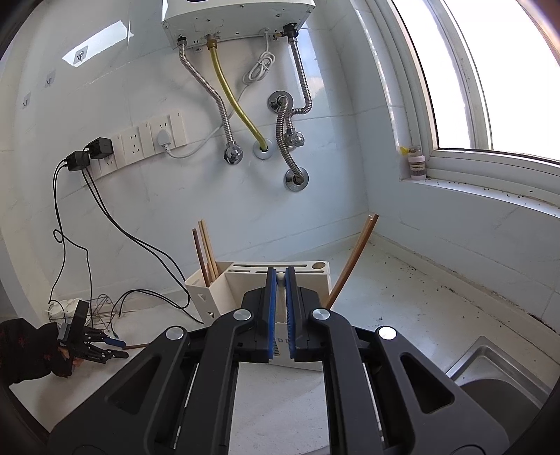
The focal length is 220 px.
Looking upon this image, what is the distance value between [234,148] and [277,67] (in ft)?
0.844

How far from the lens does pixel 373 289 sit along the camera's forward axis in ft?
1.422

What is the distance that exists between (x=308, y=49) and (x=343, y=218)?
0.517m

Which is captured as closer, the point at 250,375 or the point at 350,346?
the point at 350,346

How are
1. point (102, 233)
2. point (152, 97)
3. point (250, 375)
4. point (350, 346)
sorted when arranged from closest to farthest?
point (350, 346)
point (250, 375)
point (152, 97)
point (102, 233)

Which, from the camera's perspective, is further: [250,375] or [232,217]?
[232,217]

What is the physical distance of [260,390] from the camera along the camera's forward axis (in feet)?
0.851

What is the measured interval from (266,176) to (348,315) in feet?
1.237

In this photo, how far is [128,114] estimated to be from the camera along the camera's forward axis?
0.395 meters

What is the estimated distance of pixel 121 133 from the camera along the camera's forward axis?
39.8 cm

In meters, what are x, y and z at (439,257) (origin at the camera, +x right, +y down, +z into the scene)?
(0.364, 0.080, 0.380)

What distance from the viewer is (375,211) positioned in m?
0.602

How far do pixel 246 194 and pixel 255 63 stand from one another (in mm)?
351

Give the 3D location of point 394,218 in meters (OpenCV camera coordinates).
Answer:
(0.313, -0.008, 0.522)

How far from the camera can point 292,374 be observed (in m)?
0.282

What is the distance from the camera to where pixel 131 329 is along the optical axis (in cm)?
43.1

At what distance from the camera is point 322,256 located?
623 mm

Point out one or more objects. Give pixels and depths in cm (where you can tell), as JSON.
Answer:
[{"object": "holder", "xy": [210, 298], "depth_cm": 28.3}, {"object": "steel sink", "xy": [490, 368]}]
